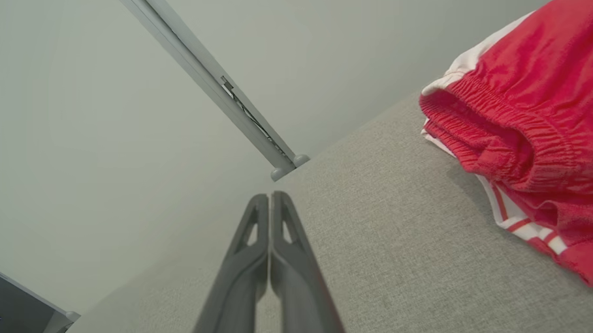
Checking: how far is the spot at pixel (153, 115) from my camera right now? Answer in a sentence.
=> The range from the camera to the spot at pixel (153, 115) is 758 millimetres.
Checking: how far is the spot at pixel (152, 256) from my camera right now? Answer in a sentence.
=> The range from the camera to the spot at pixel (152, 256) is 987 millimetres.
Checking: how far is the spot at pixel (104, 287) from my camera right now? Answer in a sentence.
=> The range from the camera to the spot at pixel (104, 287) is 1050 millimetres.
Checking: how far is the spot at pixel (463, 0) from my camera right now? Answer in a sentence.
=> The range from the camera to the spot at pixel (463, 0) is 664 millimetres.
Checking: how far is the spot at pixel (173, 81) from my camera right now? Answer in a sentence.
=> The range from the camera to the spot at pixel (173, 81) is 723 millimetres.
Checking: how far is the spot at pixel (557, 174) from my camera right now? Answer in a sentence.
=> The range from the camera to the spot at pixel (557, 174) is 170 millimetres.
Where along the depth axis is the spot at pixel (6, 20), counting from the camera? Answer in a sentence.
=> The spot at pixel (6, 20) is at a depth of 628 millimetres.
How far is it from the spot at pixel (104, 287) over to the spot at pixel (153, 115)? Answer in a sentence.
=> Taking depth into account, the spot at pixel (104, 287) and the spot at pixel (153, 115) are 698 millimetres apart.
